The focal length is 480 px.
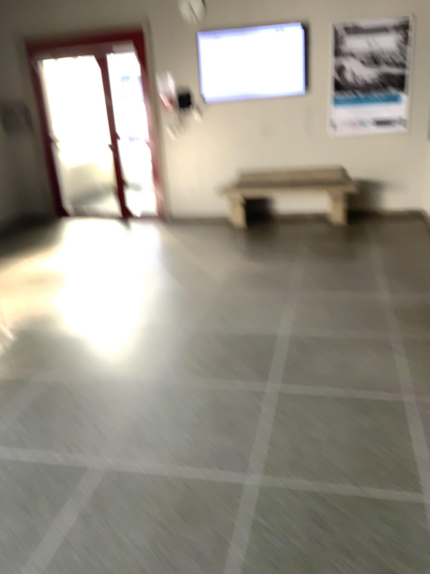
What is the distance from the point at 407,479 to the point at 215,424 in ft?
2.93

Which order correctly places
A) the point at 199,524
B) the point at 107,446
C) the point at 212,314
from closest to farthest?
1. the point at 199,524
2. the point at 107,446
3. the point at 212,314

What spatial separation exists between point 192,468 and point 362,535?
0.73 m

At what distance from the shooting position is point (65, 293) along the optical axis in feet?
14.1

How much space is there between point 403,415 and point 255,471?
80cm

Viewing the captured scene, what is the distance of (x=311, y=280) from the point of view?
415cm

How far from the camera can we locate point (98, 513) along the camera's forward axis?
6.21 feet

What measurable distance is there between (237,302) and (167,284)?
795mm

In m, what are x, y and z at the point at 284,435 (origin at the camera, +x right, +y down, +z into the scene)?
(0.32, 0.70, 2.25)

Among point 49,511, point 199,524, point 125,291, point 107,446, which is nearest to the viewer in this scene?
point 199,524

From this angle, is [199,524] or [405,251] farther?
[405,251]

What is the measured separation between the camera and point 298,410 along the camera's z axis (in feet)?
7.95

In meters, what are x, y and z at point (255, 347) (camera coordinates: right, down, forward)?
(0.25, 0.40, 3.08)

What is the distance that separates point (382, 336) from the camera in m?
3.08

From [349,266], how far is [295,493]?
111 inches

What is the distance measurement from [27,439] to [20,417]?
23 centimetres

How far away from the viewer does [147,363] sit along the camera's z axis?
3002 mm

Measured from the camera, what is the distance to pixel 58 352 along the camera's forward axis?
10.6 ft

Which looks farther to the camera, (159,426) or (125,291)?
(125,291)

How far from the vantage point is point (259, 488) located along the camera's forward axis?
1943mm

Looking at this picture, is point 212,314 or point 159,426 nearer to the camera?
point 159,426

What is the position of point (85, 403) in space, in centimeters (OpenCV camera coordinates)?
(-71, 64, 263)

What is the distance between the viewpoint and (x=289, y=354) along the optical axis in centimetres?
297
